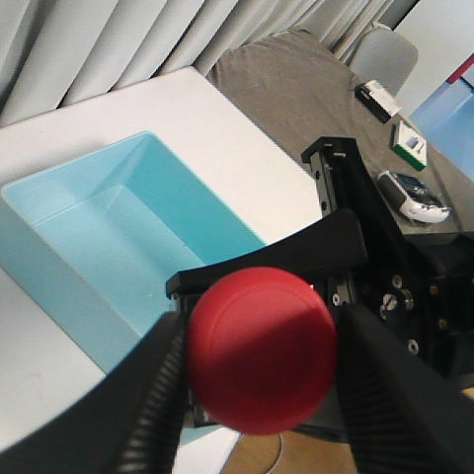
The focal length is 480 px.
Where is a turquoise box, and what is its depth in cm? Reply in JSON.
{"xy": [95, 229], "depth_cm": 62.7}
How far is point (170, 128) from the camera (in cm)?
85.6
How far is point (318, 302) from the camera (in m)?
0.12
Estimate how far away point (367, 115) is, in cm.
149.9
